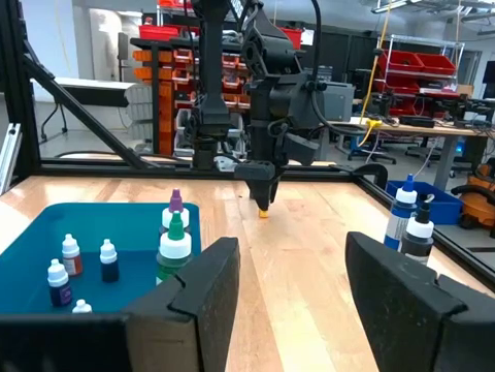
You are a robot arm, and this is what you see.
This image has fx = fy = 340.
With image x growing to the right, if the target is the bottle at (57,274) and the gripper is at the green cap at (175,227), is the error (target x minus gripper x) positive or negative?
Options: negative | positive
negative
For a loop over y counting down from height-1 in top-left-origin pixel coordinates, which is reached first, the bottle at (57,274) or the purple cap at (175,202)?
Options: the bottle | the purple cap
the bottle
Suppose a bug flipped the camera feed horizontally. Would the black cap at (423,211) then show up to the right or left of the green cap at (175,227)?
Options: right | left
left
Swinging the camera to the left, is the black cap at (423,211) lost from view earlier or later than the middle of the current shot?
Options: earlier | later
earlier
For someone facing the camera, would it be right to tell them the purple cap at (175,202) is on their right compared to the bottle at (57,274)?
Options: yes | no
no
